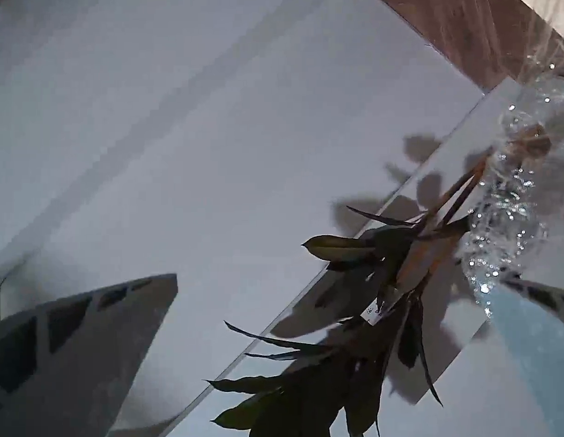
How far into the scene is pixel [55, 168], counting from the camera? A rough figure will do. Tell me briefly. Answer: About 1.5 m from the camera.
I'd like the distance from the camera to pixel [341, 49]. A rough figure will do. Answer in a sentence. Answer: It's 1.8 m away.
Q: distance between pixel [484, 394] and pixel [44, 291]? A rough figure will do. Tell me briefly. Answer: approx 1.6 m
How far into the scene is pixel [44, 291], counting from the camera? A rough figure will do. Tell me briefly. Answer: About 1.6 m from the camera.
